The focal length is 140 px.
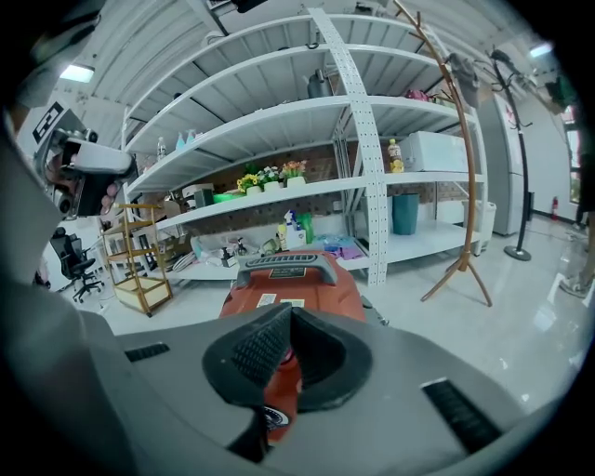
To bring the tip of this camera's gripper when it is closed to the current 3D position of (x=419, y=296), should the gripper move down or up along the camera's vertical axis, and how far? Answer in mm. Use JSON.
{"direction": "down", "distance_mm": 256}

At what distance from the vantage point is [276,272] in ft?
0.736

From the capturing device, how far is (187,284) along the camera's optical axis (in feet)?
3.678

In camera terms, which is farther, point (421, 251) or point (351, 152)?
point (351, 152)

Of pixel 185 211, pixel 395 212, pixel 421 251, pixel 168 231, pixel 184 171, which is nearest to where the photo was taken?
pixel 421 251

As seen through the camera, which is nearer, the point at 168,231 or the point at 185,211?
the point at 185,211

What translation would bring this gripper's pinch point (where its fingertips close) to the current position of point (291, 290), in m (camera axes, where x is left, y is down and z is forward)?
(-0.001, 0.017, 0.074)

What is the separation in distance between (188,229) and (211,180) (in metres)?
0.722

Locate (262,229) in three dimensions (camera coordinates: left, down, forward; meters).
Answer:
(0.337, -0.086, 1.398)

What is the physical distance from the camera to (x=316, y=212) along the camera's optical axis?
4.350ft

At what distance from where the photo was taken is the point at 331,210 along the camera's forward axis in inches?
51.29

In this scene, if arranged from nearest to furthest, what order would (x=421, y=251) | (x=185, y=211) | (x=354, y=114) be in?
(x=354, y=114) < (x=421, y=251) < (x=185, y=211)

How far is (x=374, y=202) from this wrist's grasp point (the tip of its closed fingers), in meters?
0.692

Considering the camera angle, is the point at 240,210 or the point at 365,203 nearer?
the point at 365,203

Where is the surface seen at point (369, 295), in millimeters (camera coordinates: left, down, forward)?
(-404, 317, 696)

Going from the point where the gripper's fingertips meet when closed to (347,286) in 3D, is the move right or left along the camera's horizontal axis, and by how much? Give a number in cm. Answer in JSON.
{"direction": "right", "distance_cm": 7.5}

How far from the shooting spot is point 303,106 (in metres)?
0.532

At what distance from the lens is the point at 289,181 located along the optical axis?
886mm

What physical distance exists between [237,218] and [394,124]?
1665mm

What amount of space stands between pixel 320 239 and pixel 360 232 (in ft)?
1.907

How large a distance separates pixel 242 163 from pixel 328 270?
1.395 meters

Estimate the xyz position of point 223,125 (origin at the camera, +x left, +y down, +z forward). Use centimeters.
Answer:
(38.8, -60.0, 59.1)

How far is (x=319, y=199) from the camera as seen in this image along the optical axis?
1.294 m

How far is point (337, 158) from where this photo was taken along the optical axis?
1090 millimetres

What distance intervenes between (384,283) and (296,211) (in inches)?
37.74

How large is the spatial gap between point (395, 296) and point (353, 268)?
0.916 feet

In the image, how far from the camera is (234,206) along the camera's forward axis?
71.6cm
